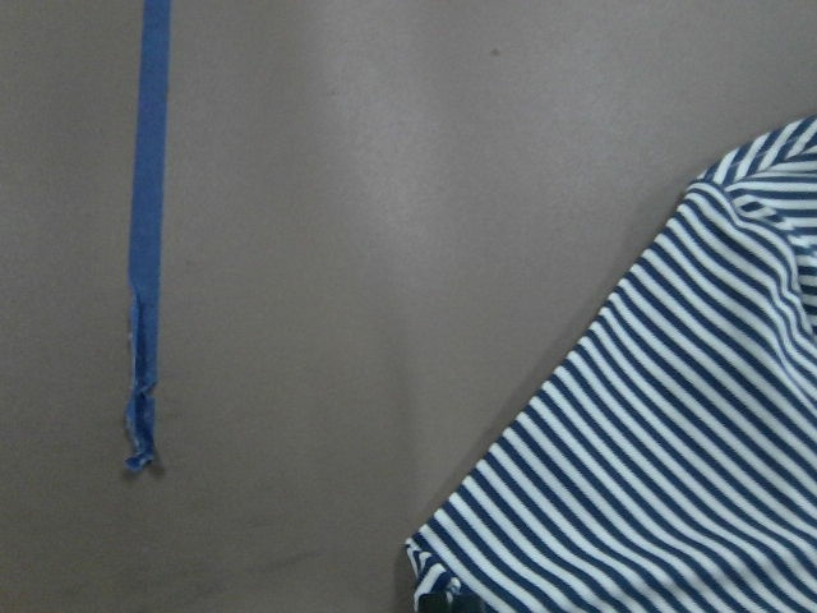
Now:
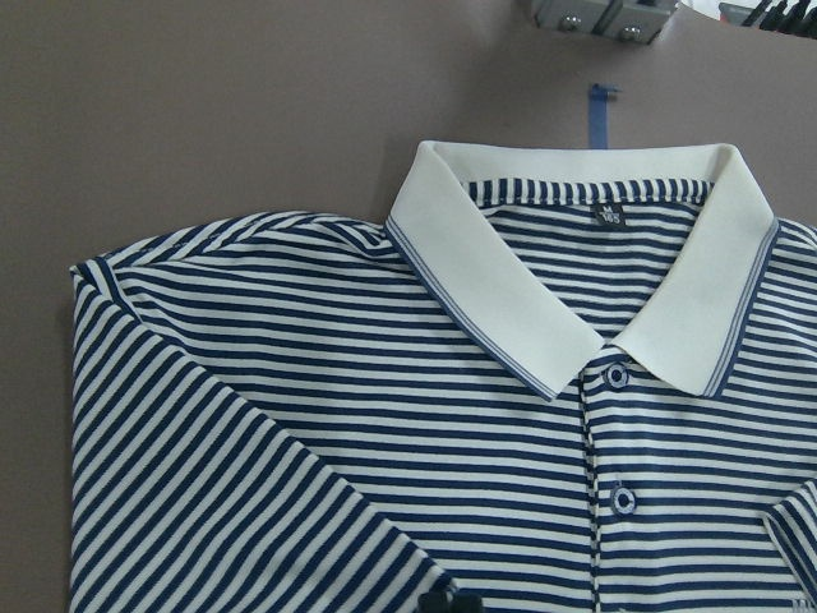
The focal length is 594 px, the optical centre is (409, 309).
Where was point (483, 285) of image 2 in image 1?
out of view
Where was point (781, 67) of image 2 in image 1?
out of view
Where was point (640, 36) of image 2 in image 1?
out of view
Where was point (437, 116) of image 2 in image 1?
out of view
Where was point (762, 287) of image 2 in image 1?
out of view
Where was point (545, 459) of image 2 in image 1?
out of view
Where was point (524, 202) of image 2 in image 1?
out of view
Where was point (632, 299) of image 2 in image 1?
out of view
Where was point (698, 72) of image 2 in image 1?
out of view
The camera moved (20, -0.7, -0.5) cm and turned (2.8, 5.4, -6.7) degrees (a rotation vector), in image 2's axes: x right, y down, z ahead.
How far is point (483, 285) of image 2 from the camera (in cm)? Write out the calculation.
Same point in image 1: out of view, so can't triangulate
Depth ≈ 24.6 cm
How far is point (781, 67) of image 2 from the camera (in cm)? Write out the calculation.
Same point in image 1: out of view, so can't triangulate
Depth ≈ 33.2 cm
